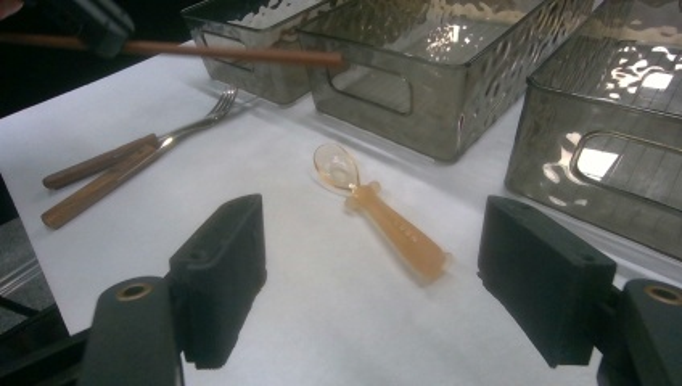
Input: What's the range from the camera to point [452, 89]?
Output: Approx. 21.3 cm.
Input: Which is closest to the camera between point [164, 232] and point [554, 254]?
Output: Point [554, 254].
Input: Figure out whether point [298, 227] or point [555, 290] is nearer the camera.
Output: Point [555, 290].
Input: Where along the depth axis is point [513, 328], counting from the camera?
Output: Approx. 17.1 cm.
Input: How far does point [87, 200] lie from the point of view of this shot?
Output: Approx. 27.9 cm.
